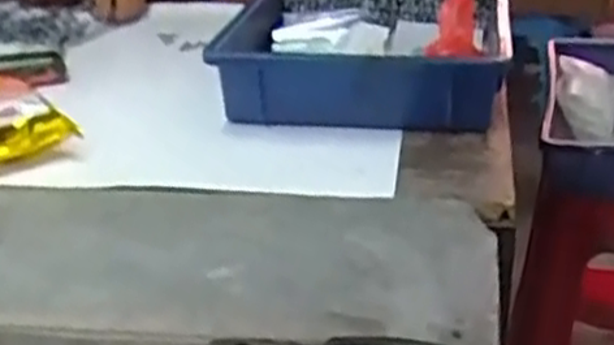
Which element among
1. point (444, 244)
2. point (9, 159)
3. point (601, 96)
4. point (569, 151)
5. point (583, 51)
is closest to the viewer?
point (444, 244)

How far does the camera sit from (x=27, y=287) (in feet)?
2.079

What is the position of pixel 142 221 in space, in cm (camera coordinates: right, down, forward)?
(-13.1, 4.0, 71.7)

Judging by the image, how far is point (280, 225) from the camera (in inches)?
26.60

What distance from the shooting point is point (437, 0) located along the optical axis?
3.857 ft

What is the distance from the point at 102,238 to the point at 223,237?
0.099 m

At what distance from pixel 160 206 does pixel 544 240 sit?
802 mm

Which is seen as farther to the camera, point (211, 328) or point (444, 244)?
point (444, 244)

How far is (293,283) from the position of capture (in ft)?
1.968

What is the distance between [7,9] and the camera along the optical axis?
4.447ft

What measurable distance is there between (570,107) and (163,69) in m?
0.548

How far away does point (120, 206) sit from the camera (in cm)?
73.1

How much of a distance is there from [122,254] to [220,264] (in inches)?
3.52

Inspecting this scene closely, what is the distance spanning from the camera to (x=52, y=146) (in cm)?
82.6

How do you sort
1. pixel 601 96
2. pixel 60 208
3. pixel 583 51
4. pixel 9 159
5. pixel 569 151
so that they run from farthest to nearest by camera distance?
pixel 583 51 → pixel 601 96 → pixel 569 151 → pixel 9 159 → pixel 60 208

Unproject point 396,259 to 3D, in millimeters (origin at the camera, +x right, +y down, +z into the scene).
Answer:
(63, 61, 619)

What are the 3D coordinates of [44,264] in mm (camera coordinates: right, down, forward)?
(-192, 68, 663)

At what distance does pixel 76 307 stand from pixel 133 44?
2.085ft

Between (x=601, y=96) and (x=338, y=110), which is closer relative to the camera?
(x=338, y=110)

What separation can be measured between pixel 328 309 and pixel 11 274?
0.780 feet

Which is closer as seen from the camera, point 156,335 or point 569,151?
point 156,335

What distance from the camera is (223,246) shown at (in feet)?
2.162

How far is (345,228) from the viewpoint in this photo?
664mm
